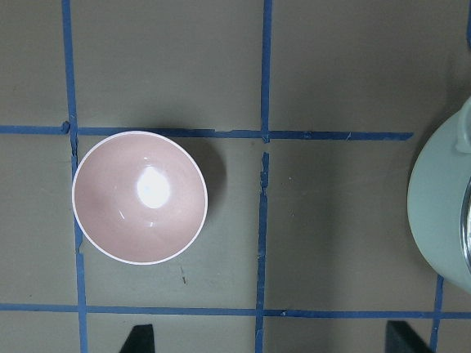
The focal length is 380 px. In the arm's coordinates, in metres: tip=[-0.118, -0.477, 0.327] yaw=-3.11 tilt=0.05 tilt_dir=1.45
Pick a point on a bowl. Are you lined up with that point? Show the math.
Bowl: at (140, 198)
Spot straight below the gripper: (249, 201)
Gap right in the image ~ -0.138 m
Gap up in the image ~ 0.006 m
Image right, in the arm's axes = (cos(yaw), sin(yaw)) = (cos(-3.11), sin(-3.11)) = (-1.000, -0.032)
Image up, in the arm's axes = (-sin(yaw), cos(yaw)) = (0.032, -1.000)
Move = gap right * image right + gap up * image up = -0.138 * (-1.000, -0.032) + 0.006 * (0.032, -1.000) = (0.138, -0.002) m
New position = tip + move = (-0.118, -0.477) + (0.138, -0.002) = (0.020, -0.479) m
Length of the move = sqrt(0.138**2 + (-0.002)**2) = 0.138 m
Lined up (within 0.02 m)? 0.138 >= 0.02, so no
